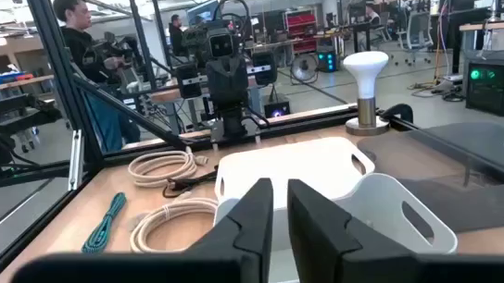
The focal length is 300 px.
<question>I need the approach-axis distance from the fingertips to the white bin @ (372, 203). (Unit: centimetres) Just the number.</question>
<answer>20.0</answer>
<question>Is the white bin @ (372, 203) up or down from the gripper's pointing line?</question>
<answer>down</answer>
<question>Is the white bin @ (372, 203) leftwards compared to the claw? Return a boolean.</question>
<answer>False</answer>
